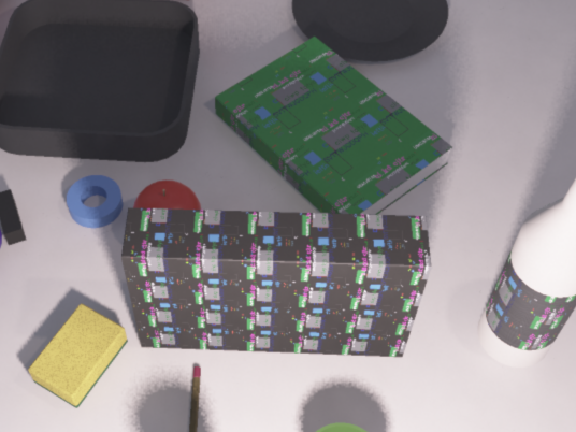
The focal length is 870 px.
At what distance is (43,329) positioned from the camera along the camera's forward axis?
949 millimetres

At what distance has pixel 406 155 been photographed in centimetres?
106.6

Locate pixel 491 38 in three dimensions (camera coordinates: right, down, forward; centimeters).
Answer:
(28.0, -24.6, 123.2)

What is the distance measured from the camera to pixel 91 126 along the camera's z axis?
3.655 feet

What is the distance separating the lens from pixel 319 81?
1131 mm

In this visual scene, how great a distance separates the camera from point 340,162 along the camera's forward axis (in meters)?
1.056

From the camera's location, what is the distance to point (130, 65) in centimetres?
117.9

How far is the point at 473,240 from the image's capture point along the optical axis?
103.8cm

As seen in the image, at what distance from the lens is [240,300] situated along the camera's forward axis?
85.2cm

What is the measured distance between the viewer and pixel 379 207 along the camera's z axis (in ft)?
3.446

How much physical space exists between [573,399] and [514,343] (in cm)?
9.0

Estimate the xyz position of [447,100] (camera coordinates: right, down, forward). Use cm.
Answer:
(20.8, -15.1, 116.3)

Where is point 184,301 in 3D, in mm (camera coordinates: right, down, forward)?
(-102, 84, 856)
